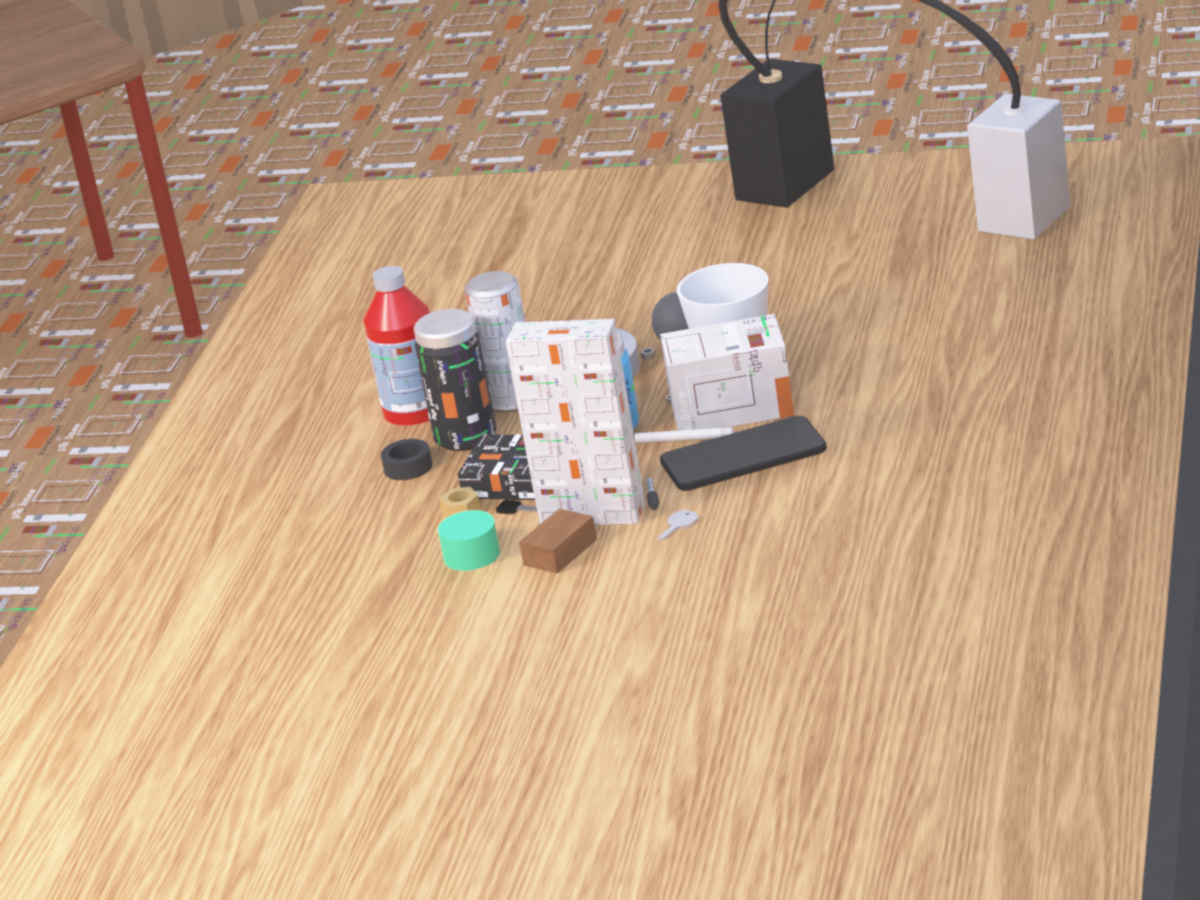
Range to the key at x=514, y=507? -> 2.96 m.
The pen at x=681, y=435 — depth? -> 3.02 m.
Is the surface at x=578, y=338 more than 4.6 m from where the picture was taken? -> Nope.
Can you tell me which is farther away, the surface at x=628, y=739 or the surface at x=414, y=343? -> The surface at x=414, y=343.
